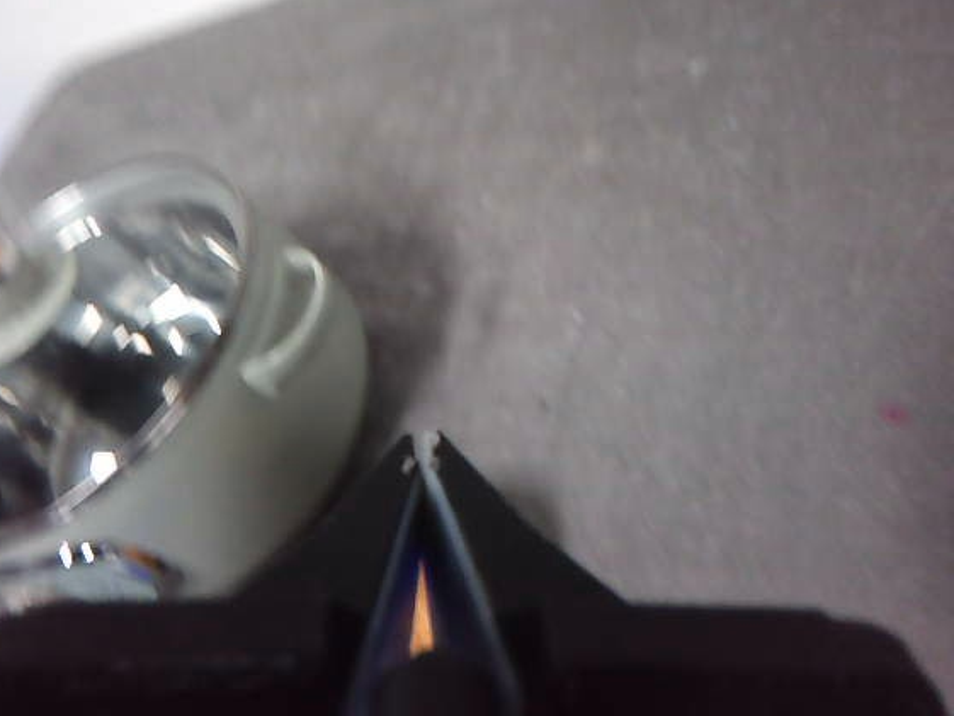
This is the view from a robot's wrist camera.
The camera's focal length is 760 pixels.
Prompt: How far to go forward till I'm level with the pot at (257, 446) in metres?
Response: ~0.202 meters

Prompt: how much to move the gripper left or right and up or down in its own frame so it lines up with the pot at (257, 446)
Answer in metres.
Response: 0.078 meters left and 0.123 meters down

